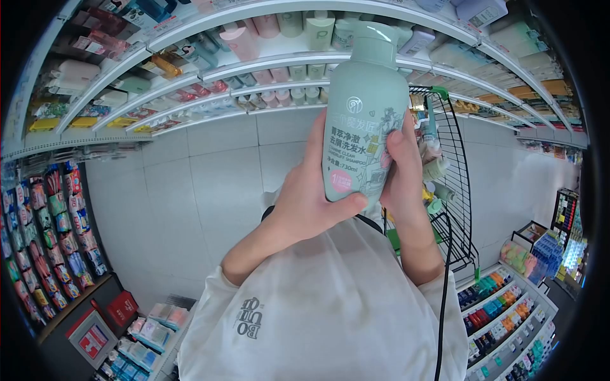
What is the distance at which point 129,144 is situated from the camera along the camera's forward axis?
3.551ft

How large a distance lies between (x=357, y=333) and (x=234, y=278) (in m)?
0.228

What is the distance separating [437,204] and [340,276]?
2.438 ft

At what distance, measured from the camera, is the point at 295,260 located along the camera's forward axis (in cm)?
26.6

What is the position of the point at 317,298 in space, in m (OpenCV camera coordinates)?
(0.024, 0.123, 0.209)

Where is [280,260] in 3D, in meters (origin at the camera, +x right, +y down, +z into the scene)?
(-0.024, 0.095, 0.272)

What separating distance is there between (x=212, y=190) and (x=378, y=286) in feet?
4.921

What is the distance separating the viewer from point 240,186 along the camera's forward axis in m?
1.464

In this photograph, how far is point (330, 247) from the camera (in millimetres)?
284

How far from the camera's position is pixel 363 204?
0.607 feet

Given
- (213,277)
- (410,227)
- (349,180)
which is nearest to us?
(349,180)

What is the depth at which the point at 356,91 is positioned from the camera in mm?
142

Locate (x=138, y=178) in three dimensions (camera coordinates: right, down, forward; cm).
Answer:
(-159.5, -16.9, 147.3)

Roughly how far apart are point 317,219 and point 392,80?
6.42 inches

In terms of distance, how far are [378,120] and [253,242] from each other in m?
0.222

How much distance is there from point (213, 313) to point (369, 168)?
28.5cm

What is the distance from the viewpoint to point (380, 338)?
150 mm

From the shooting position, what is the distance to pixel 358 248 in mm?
287

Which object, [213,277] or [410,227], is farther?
[213,277]

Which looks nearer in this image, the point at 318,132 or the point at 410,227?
the point at 318,132

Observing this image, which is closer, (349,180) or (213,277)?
(349,180)

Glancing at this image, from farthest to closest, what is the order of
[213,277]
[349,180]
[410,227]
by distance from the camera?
[213,277] → [410,227] → [349,180]

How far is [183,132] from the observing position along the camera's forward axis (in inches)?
54.95
